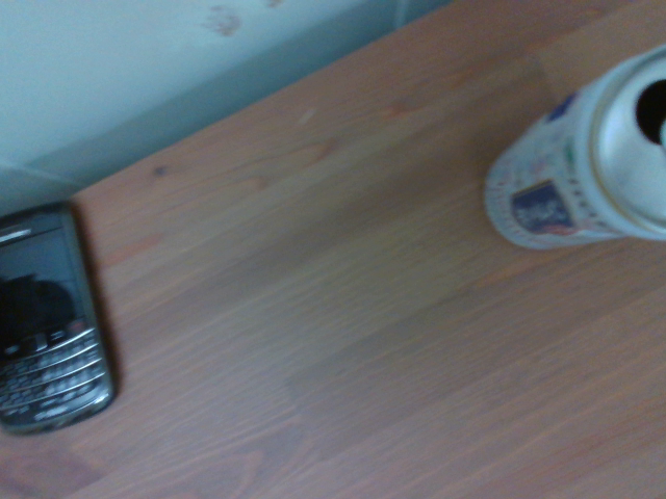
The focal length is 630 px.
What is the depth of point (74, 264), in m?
0.35
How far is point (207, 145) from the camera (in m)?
0.36
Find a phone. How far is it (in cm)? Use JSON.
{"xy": [47, 317], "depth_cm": 34.8}
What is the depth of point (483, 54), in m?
0.35
